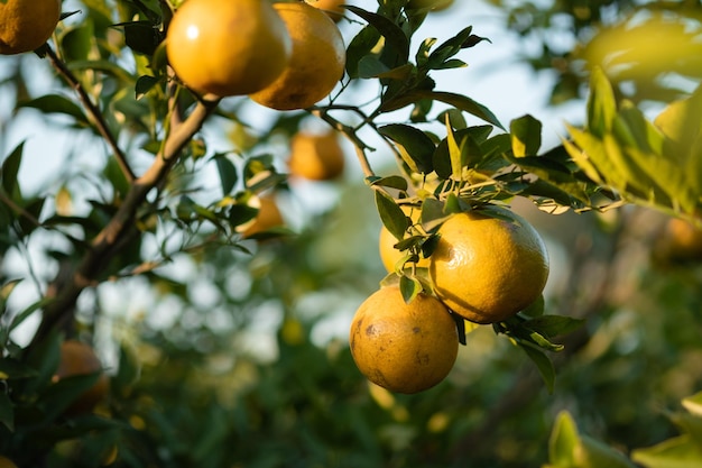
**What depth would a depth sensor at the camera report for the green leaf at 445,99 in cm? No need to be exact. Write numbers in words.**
Seventy-four centimetres

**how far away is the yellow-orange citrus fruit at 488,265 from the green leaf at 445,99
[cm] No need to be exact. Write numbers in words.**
Eleven centimetres

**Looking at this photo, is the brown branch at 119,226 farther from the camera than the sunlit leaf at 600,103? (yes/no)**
Yes

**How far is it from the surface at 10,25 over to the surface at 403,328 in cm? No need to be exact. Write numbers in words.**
Thirty centimetres

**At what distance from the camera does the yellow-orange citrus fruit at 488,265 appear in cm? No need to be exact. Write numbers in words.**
Seventy centimetres

